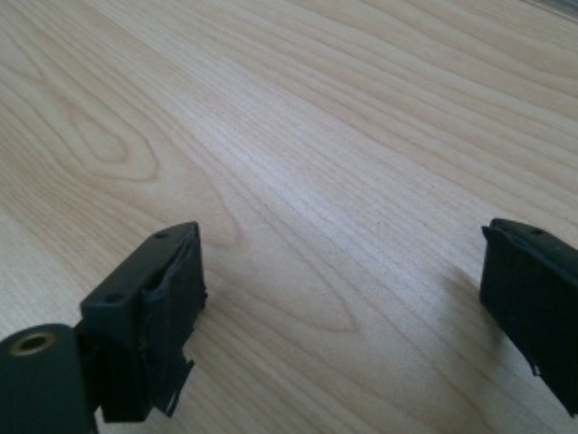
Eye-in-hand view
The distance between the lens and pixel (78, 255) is 11.4 centimeters.
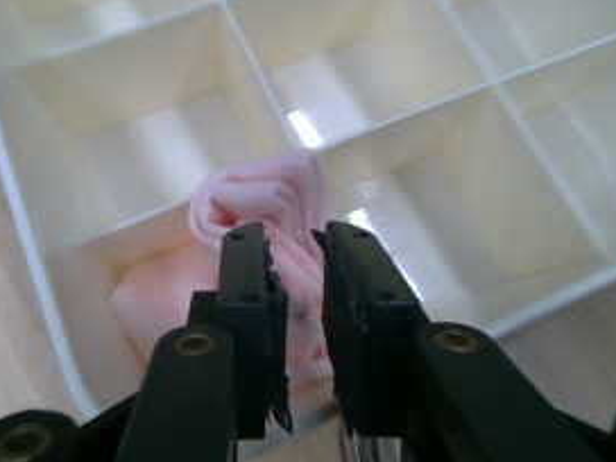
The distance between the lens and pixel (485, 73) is 16.0 centimeters.
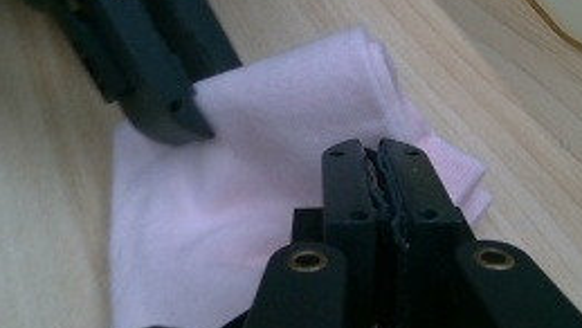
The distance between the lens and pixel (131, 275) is 10.6 centimeters.
